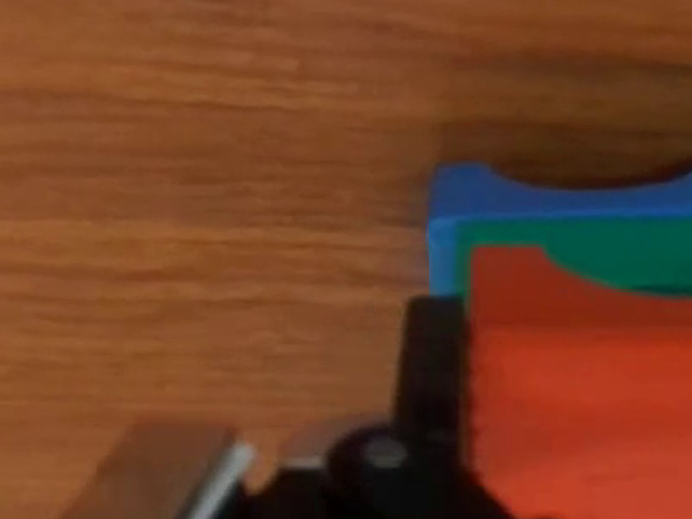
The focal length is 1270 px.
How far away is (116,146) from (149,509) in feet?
0.490

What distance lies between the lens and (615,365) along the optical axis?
0.156m

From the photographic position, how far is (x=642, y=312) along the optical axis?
16.2cm

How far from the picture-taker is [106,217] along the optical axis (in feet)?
0.851

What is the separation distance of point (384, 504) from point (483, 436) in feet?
0.166

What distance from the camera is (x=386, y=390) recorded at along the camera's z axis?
0.266 metres

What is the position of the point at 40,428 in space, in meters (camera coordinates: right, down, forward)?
(-0.063, 0.035, 0.280)

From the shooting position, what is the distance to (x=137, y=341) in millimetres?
269

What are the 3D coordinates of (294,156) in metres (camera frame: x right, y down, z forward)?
(-0.009, -0.020, 0.249)

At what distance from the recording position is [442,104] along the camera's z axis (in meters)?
0.241

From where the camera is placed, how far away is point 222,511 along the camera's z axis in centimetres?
11.4

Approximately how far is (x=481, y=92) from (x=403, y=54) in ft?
0.053

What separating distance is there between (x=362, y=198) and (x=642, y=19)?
0.211 ft

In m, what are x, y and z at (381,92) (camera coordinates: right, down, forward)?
(0.007, -0.032, 0.241)

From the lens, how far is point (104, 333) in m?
0.269

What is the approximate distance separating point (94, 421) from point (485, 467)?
135 mm

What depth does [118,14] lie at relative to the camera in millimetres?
243

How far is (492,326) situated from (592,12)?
93 mm
